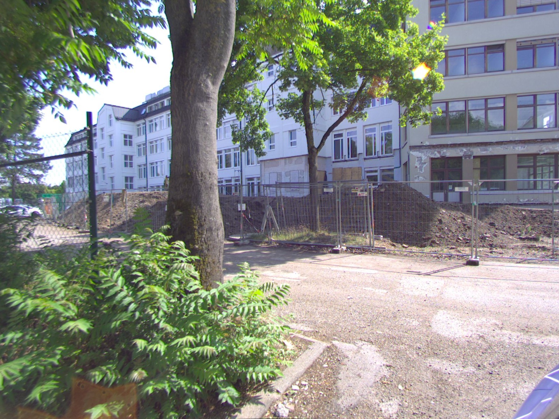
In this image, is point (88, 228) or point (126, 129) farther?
point (126, 129)

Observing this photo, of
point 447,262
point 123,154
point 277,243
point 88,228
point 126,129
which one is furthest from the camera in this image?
point 123,154

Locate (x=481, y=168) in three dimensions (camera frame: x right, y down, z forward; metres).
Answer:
(17.98, -3.46, 30.86)

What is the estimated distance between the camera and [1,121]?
1301 centimetres

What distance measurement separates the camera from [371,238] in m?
11.4

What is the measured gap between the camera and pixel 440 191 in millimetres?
26540

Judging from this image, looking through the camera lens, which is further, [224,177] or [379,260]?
[224,177]

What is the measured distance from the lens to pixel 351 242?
10539mm

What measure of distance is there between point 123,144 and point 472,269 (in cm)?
6884

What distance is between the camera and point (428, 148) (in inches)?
1040

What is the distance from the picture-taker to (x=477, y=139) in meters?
25.5

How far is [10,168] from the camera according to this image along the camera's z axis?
52398mm

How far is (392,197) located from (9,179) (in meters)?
61.9

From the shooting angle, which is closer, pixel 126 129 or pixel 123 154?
pixel 126 129

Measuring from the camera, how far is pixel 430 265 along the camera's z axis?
8081 mm

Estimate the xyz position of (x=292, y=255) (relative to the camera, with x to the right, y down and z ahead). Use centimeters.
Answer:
(34, 119, 941)

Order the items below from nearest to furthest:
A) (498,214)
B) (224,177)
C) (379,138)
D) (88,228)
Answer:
(88,228)
(498,214)
(379,138)
(224,177)

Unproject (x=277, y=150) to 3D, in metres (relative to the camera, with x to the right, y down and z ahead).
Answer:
(-0.17, -6.20, 37.99)

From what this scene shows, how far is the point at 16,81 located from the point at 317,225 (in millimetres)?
12094

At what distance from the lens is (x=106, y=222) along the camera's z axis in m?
2.78

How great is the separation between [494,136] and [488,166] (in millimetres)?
2142

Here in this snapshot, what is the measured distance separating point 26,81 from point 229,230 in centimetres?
1180

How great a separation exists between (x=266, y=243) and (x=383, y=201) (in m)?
5.21
